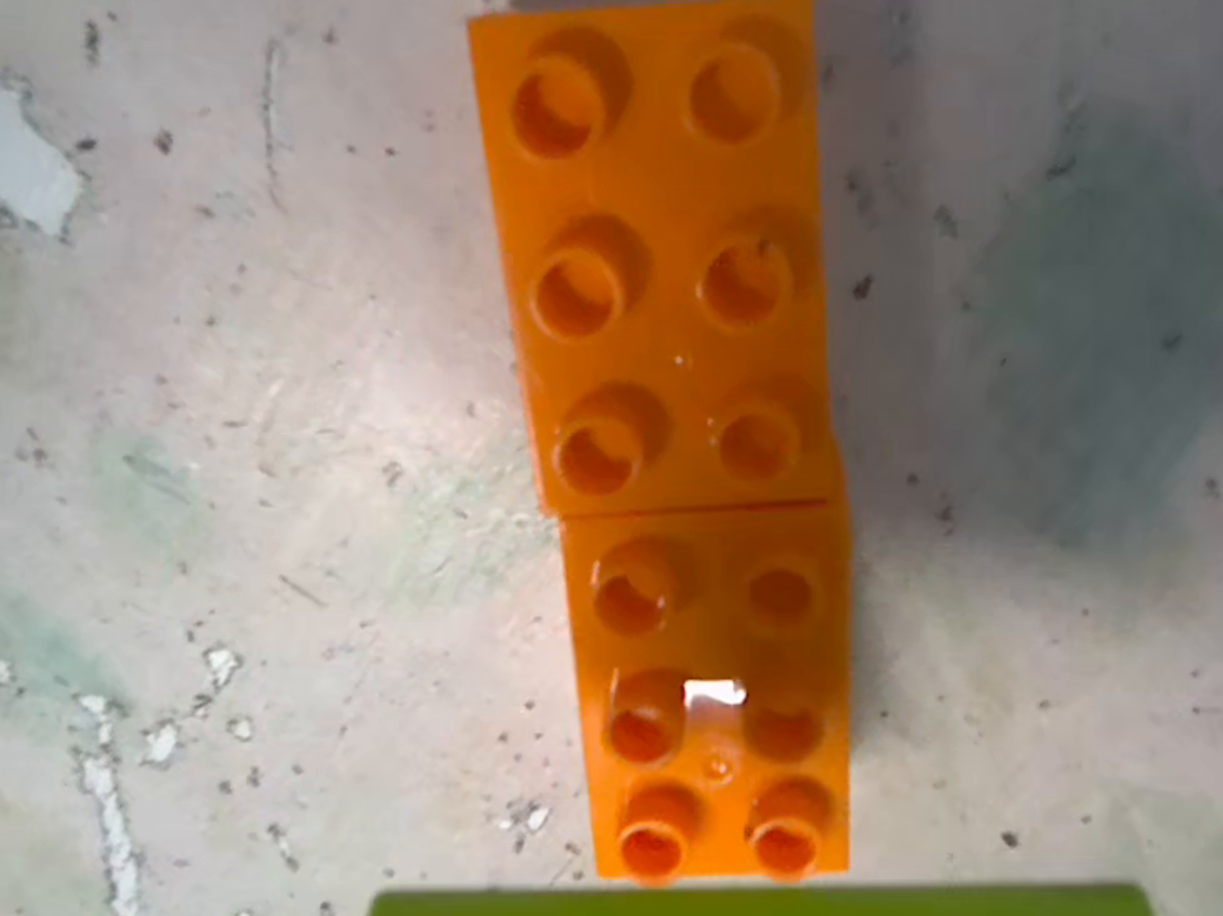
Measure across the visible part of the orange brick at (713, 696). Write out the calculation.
Physical size ~ 3.0 cm
Edge pixels: (579, 705), (849, 688)
Apparent size = sqrt((849 - 579)**2 + (705 - 688)**2) = 271 px
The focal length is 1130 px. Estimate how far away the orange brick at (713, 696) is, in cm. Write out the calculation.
Distance from the camera = focal length * physical size / apparent size = 1130 * 3.0 / 271 = 12.5 cm
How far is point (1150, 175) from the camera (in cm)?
12.7
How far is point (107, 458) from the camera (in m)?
0.141
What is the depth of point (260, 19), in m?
0.122
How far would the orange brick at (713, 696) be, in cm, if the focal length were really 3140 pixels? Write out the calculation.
Distance from the camera = focal length * physical size / apparent size = 3140 * 3.0 / 271 = 34.8 cm
